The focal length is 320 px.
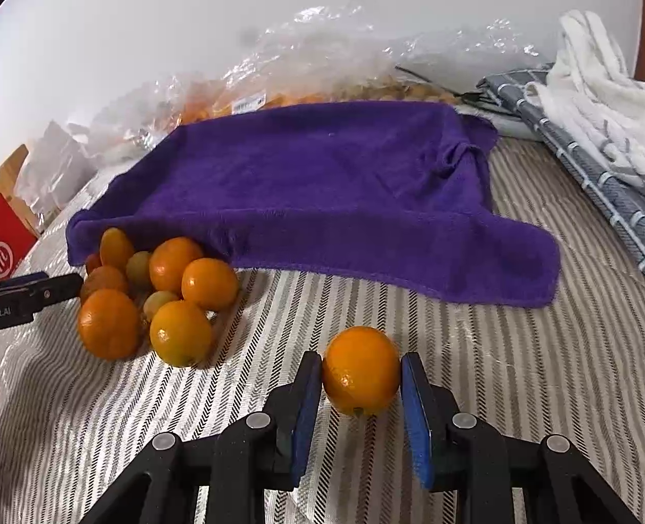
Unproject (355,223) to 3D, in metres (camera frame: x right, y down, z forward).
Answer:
(0.016, -0.020, 0.158)

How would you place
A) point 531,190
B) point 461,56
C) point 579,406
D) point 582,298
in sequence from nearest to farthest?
1. point 579,406
2. point 582,298
3. point 531,190
4. point 461,56

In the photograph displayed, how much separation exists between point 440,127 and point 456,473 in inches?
10.87

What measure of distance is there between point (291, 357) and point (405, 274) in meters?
0.07

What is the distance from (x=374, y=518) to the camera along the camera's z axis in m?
0.09

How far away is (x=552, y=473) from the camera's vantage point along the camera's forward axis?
4.3 cm

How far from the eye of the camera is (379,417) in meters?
0.12

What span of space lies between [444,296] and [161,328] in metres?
0.14

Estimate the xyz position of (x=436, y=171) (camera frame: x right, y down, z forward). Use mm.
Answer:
(82, -67, 214)

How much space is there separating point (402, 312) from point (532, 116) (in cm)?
24.0

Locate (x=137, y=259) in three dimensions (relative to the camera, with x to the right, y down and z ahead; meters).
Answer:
(-0.129, -0.003, 0.192)

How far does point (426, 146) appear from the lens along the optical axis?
0.818 feet

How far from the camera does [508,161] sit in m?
0.25

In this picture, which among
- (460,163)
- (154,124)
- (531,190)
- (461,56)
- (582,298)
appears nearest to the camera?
(582,298)

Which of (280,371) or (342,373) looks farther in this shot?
(280,371)

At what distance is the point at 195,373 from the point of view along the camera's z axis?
0.15 meters

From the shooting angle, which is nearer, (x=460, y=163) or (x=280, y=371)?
(x=280, y=371)

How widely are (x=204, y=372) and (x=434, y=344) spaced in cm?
11.7

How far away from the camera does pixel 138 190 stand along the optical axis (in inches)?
11.53

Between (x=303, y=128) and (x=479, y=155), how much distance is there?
19.9 cm

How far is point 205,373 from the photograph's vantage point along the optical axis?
148mm

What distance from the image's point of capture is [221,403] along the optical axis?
135mm

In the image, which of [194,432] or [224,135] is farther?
[224,135]
